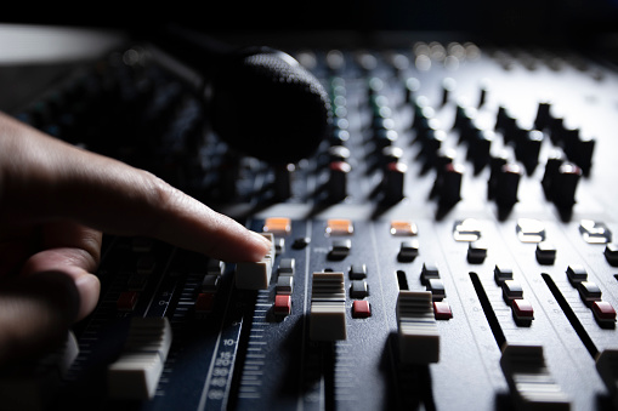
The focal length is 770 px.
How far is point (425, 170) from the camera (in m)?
0.333
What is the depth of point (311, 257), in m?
0.269
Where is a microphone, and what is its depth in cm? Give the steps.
Position in the image: (254, 96)
Edges: (159, 35), (321, 141)
Size in pixels = √((321 − 159)² + (141 − 35)²) = 194 px
Actual size ≈ 7.6 cm
Distance = focal length × actual size / size in pixels = 770 × 7.6 / 194 = 30.2 cm
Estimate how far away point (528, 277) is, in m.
0.257
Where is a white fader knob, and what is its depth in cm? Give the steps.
Position in the image: (141, 359)
Edges: (123, 398), (159, 318)
Size in pixels = √((159 − 123)² + (398 − 318)²) = 88 px
Actual size ≈ 2.5 cm
Distance = focal length × actual size / size in pixels = 770 × 2.5 / 88 = 21.9 cm
